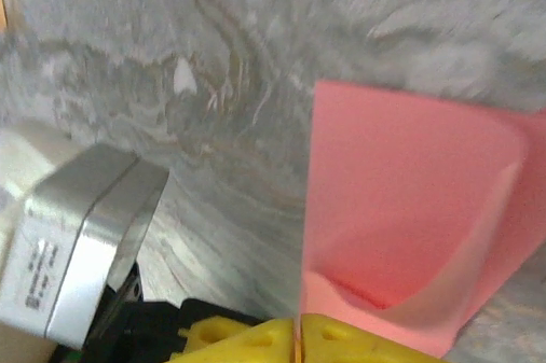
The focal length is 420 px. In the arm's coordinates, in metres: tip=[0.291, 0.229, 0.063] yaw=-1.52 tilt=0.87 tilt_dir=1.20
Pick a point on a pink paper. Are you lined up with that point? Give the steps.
Pink paper: at (435, 195)
Where the gripper would land, going straight down: (411, 282)
Offset right in the image ≈ 0.006 m
Offset up in the image ≈ 0.027 m
Image right, in the arm's axes = (cos(yaw), sin(yaw)) = (cos(-1.52), sin(-1.52)) = (0.051, -0.999)
Image up, in the arm's axes = (-sin(yaw), cos(yaw)) = (0.999, 0.051)
Move = offset right · image right + offset up · image up = 0.006 · (0.051, -0.999) + 0.027 · (0.999, 0.051) = (0.027, -0.005) m
New position = tip + move = (0.291, 0.229) + (0.027, -0.005) = (0.318, 0.224) m
Distance to move = √(0.027² + (-0.005)²) = 0.027 m
Lined up (within 0.02 m)? 0.027 ≥ 0.02, so no
